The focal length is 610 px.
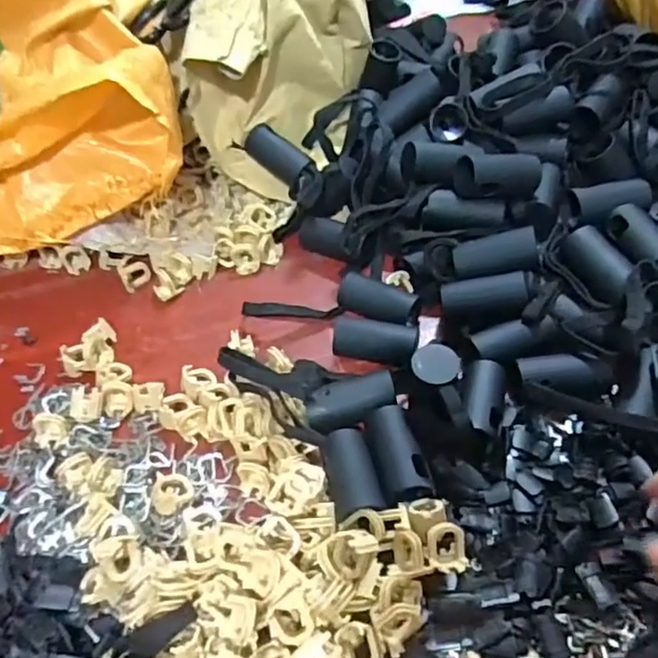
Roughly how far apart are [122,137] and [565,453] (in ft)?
1.432

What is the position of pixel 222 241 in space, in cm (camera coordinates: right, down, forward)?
(-9.2, -7.6, 52.4)

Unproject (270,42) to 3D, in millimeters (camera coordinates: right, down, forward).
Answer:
(-48, -234, 495)

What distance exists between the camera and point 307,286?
19.94 inches

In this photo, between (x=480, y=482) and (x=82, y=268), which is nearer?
(x=480, y=482)

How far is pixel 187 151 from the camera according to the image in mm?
585

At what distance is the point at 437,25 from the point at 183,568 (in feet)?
1.952

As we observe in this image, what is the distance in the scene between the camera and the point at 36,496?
40.4 centimetres

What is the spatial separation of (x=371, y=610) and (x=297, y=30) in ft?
1.454

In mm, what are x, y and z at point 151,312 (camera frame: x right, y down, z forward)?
(-149, -14, 508)

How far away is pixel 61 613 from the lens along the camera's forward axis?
1.114ft

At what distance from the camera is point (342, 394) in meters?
0.407

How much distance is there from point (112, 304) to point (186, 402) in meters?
0.128

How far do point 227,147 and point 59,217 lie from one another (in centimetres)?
15.6

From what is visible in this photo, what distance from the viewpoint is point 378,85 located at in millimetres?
583

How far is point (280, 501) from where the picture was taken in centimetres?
36.6

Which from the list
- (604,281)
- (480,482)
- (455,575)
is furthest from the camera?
(604,281)

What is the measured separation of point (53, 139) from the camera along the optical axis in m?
0.505

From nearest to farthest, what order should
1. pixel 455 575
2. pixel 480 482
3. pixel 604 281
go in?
pixel 455 575, pixel 480 482, pixel 604 281

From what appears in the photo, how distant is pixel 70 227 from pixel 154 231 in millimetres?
71

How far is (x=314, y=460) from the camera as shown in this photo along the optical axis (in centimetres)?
40.5

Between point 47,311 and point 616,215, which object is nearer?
point 616,215
